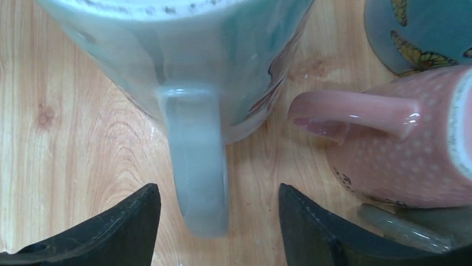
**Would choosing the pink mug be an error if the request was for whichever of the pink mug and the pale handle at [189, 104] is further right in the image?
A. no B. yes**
A

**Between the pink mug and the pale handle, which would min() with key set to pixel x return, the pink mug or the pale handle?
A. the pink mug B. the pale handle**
B

